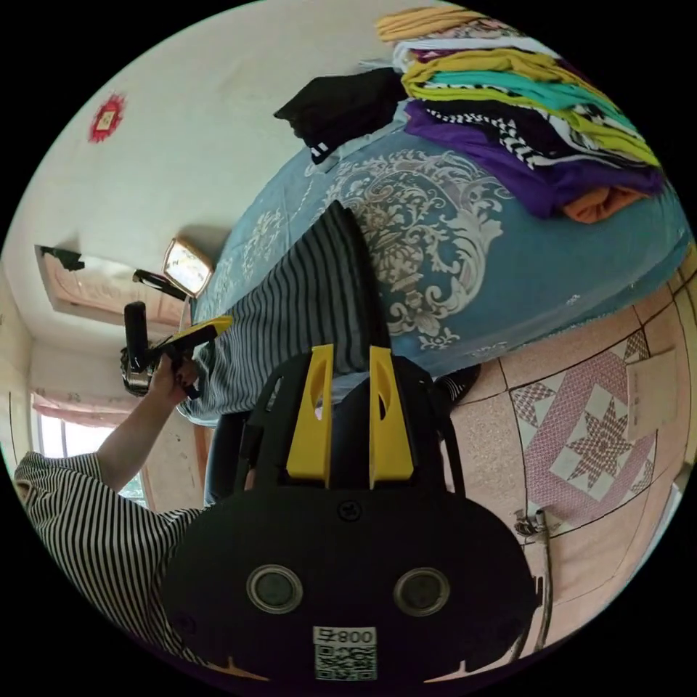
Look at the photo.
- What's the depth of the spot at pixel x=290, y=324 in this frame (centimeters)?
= 39.2
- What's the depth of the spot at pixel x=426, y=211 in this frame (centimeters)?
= 25.7
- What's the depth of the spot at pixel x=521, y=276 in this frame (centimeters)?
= 18.4
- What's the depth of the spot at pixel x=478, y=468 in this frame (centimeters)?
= 62.5
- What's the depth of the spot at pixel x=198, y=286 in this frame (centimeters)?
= 124.3
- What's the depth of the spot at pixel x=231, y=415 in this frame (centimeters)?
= 59.4
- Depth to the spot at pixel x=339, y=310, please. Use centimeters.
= 30.6
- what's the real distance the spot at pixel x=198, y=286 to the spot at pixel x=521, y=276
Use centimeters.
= 178.0
